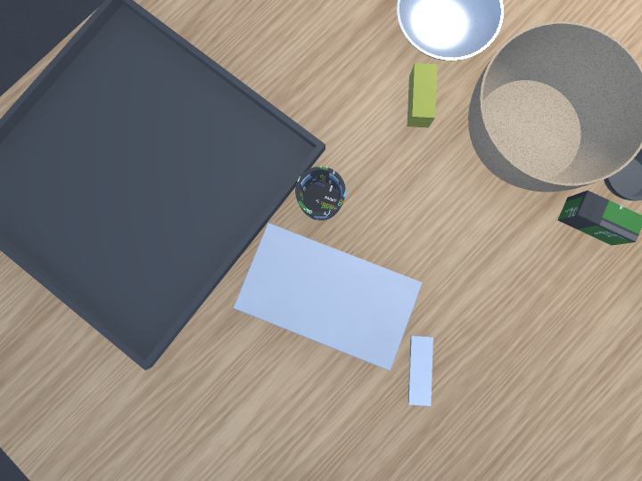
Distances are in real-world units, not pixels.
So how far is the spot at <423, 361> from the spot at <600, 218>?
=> About 24.3 centimetres
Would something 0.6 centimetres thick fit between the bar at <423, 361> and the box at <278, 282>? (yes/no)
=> Yes
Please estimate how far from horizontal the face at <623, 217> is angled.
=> About 0 deg
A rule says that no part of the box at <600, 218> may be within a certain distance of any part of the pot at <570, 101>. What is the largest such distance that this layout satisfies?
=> About 1.0 centimetres
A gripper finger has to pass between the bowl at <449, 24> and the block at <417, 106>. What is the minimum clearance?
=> About 0.7 centimetres
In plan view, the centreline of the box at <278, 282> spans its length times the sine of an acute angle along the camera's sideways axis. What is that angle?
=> About 64 deg
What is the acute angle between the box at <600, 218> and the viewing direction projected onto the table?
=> About 59 deg
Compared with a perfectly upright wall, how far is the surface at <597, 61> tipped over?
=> About 7 deg
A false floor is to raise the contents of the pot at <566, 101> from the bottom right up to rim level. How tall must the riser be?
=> About 7.8 centimetres
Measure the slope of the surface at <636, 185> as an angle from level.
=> About 1 deg
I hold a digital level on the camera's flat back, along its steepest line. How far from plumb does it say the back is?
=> About 84 deg
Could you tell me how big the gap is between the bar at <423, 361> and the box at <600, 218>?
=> About 19.9 centimetres
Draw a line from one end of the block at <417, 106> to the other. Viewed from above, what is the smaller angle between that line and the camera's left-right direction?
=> About 86 deg
